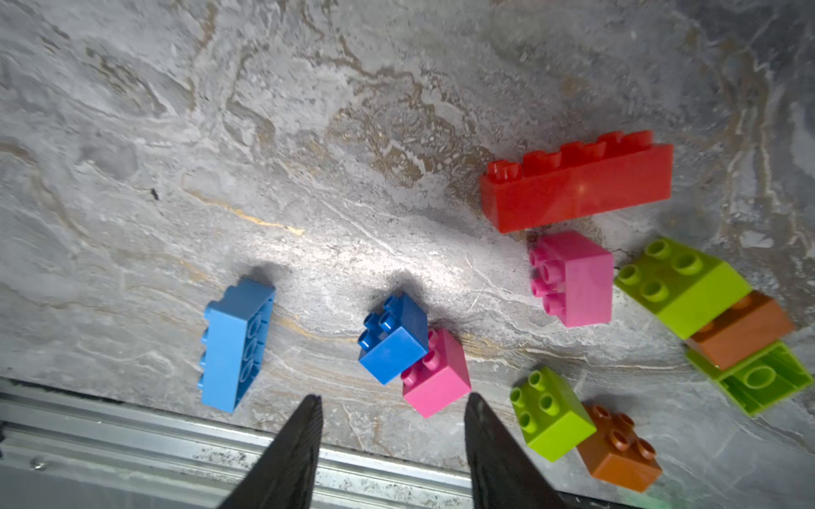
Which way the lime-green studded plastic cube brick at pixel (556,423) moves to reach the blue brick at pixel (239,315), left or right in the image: left.
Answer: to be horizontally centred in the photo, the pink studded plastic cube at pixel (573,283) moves left.
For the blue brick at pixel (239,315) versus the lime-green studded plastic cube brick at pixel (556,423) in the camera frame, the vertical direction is up.
